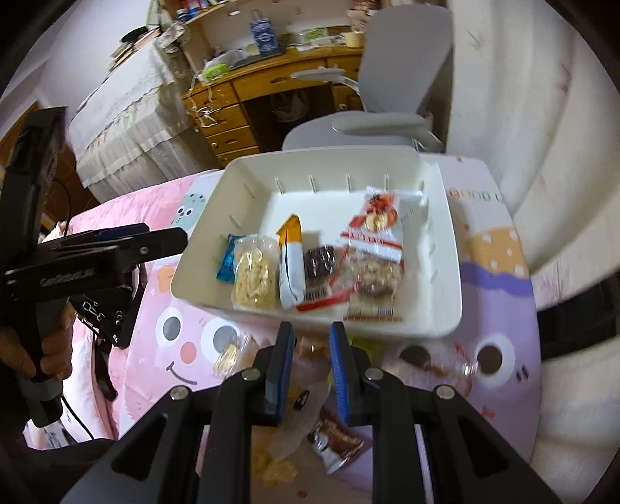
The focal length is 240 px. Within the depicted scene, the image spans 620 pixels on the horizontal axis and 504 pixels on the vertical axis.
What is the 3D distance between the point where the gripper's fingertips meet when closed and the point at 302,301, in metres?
0.163

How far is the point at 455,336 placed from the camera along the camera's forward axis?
0.235 metres

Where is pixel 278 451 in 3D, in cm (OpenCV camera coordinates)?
(-3.3, 18.3, 18.1)

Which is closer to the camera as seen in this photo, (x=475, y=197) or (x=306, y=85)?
(x=475, y=197)

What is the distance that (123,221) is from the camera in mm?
759

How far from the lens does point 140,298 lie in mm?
515

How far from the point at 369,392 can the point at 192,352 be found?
307mm

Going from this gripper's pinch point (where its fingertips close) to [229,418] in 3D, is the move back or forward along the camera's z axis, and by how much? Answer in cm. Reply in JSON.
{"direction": "back", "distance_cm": 7.1}

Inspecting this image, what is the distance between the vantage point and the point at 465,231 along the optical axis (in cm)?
29.3

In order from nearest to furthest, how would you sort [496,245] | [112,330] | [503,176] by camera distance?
[496,245]
[503,176]
[112,330]

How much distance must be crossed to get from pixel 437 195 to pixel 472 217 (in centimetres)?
10.6

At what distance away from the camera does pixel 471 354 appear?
0.220 m

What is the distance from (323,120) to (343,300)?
0.855 metres

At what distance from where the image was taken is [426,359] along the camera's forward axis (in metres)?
0.233

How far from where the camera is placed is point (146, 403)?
27.2 centimetres

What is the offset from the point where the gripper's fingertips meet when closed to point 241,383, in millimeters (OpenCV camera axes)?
(-26, 5, -54)

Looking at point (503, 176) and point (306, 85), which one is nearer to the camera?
point (503, 176)

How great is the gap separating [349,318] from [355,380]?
190mm

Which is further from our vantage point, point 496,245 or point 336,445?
point 496,245

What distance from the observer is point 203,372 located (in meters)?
0.282

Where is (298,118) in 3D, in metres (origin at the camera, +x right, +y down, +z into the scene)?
(-0.081, -0.980, 1.356)

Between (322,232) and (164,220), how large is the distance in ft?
1.973

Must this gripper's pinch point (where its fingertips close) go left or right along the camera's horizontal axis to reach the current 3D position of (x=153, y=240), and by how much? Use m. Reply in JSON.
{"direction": "left", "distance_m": 0.097}

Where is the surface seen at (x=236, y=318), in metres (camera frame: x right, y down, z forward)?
(-0.091, 0.062, 0.274)

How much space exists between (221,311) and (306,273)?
116mm

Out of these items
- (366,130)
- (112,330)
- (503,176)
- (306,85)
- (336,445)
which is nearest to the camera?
(336,445)

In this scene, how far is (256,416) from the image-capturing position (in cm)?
6.9
